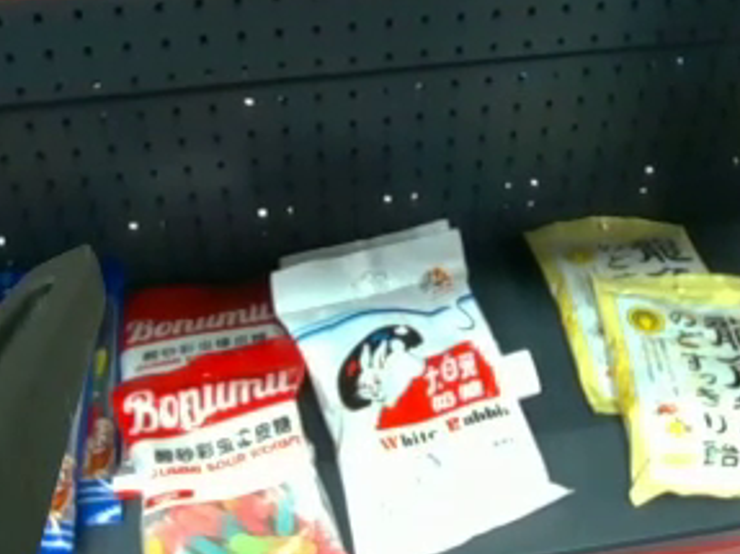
| the white bag located at (411,398) distance to camera | 0.55 metres |
| range to the point at (344,207) | 0.68 metres |
| lens-to-point at (194,225) distance | 0.67 metres |
| further back: the point at (251,364) or the point at (511,137) | the point at (511,137) |
| the yellow bag located at (707,380) range from camera | 0.58 metres |
| the point at (367,516) distance from lens | 0.52 metres |
